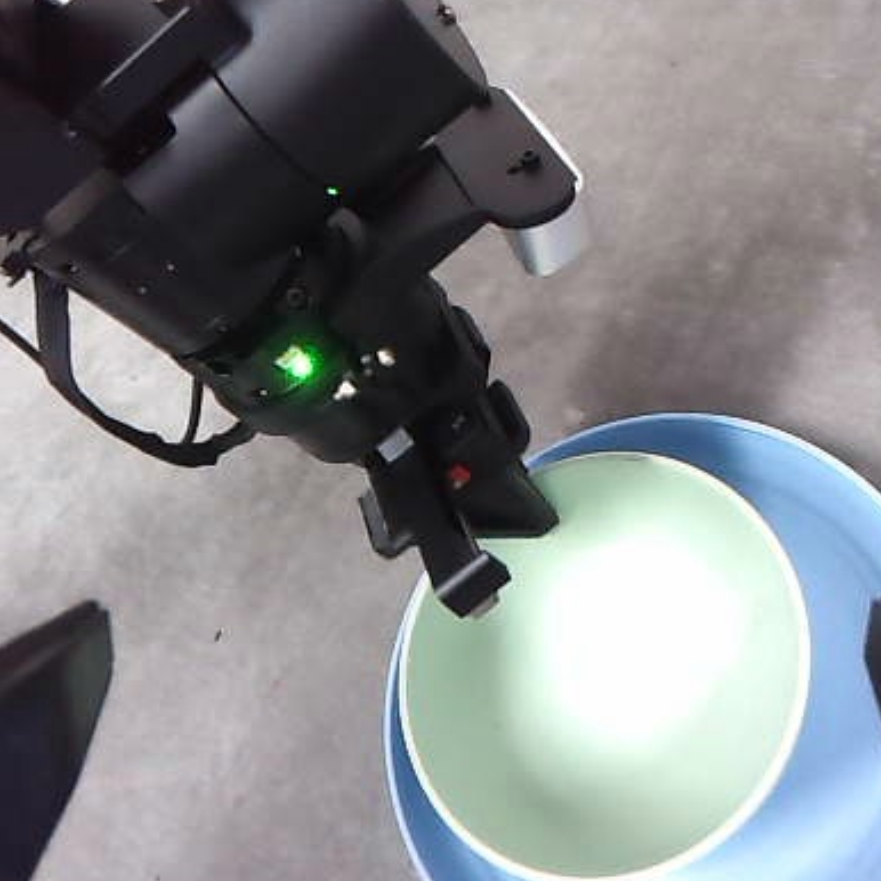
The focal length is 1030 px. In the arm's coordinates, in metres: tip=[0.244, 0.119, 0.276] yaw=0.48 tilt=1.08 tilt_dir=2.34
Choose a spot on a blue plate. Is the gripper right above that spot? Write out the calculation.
Blue plate: at (831, 857)
Going straight down, the gripper lands: below the picture
Offset right in the picture ≈ -0.008 m
Offset up in the picture ≈ 0.022 m
Picture right, in the arm's axes = (cos(yaw), sin(yaw)) = (cos(0.48), sin(0.48)) = (0.887, 0.462)
Picture up, in the arm's axes = (-sin(yaw), cos(yaw)) = (-0.462, 0.887)
Move = offset right × picture right + offset up × picture up = -0.008 × (0.887, 0.462) + 0.022 × (-0.462, 0.887) = (-0.017, 0.016) m
Target = tip + move = (0.244, 0.119) + (-0.017, 0.016) = (0.227, 0.135) m
Distance to move = √((-0.017)² + 0.016²) = 0.023 m
Lined up (within 0.02 m)? 0.023 ≥ 0.02, so no
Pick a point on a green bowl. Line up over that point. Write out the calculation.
Green bowl: at (603, 724)
Going straight down, the gripper lands: below the picture
Offset right in the picture ≈ -0.071 m
Offset up in the picture ≈ 0.065 m
Picture right, in the arm's axes = (cos(yaw), sin(yaw)) = (cos(0.48), sin(0.48)) = (0.887, 0.462)
Picture up, in the arm's axes = (-sin(yaw), cos(yaw)) = (-0.462, 0.887)
Move = offset right × picture right + offset up × picture up = -0.071 × (0.887, 0.462) + 0.065 × (-0.462, 0.887) = (-0.093, 0.025) m
Target = tip + move = (0.244, 0.119) + (-0.093, 0.025) = (0.151, 0.144) m
Distance to move = √((-0.093)² + 0.025²) = 0.096 m
Lined up to begin with (within 0.02 m)? 0.096 ≥ 0.02, so no
